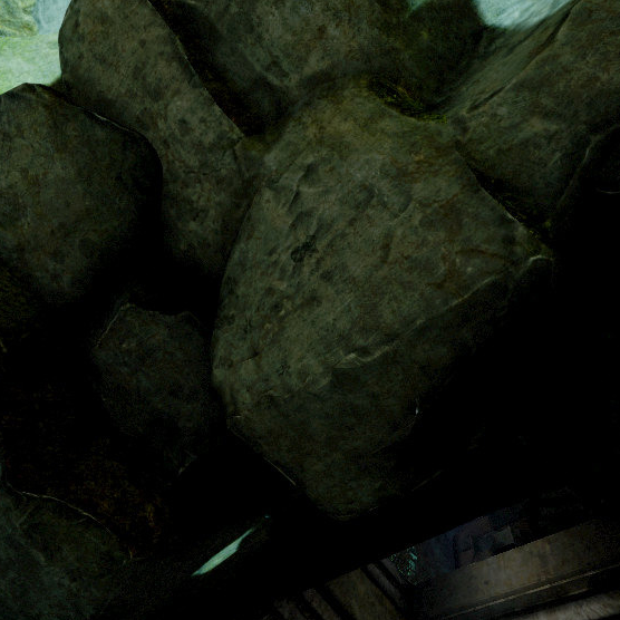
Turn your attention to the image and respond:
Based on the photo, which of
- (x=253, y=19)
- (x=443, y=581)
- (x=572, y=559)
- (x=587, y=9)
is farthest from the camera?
(x=443, y=581)

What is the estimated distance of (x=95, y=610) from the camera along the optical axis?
1804 millimetres

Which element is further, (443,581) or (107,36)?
(443,581)

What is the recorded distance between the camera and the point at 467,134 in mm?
1361

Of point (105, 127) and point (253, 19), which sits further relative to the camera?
point (105, 127)

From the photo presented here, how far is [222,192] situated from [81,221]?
81 centimetres

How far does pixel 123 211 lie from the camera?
1.95 m

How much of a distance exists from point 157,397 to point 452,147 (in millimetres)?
1929

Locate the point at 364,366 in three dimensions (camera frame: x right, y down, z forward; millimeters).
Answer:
(213, 220, 1389)

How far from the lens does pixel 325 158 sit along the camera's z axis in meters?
1.59

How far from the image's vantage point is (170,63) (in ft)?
6.00

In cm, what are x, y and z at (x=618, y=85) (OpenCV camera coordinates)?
(101, -73, 115)

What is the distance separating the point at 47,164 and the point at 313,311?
1.71 metres

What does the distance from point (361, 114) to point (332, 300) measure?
85cm

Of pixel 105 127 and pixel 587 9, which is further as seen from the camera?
pixel 105 127

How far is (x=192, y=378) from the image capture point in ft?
6.55

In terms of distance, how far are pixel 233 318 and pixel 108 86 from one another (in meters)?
1.43

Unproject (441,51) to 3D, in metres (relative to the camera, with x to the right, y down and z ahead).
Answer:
(0.62, -1.22, 1.68)

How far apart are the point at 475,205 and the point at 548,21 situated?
32.8 inches

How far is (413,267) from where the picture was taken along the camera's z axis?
1.32 meters

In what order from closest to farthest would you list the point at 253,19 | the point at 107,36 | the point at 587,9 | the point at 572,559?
the point at 587,9 < the point at 253,19 < the point at 107,36 < the point at 572,559

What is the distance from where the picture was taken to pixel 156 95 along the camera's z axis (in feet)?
6.12

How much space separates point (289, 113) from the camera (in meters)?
1.80
